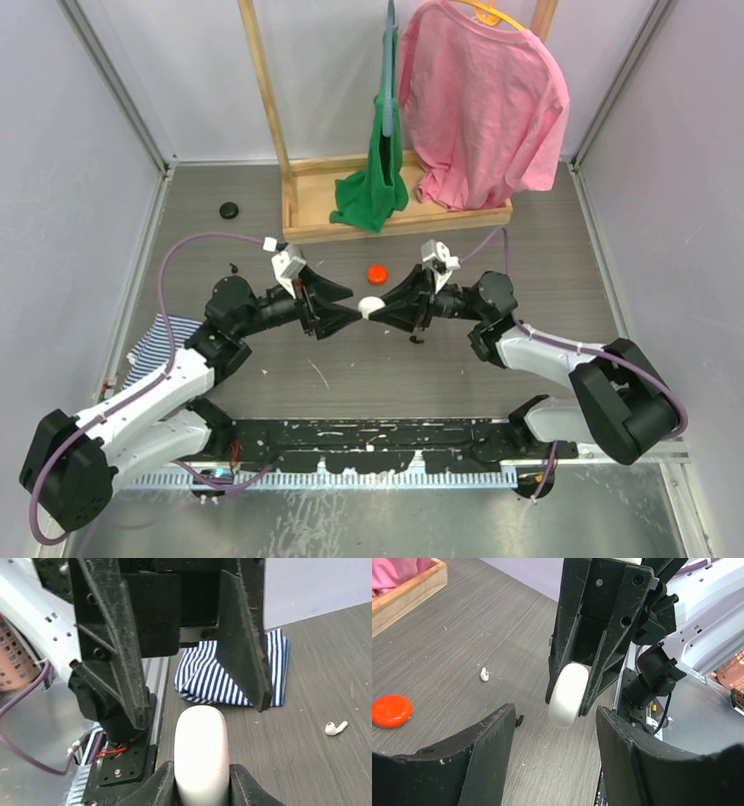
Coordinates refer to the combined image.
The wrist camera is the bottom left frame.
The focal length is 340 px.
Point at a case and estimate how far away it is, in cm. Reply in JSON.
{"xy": [200, 764], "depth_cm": 11.8}
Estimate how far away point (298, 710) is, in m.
0.482
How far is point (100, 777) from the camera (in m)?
0.485
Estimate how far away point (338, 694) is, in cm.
48.3
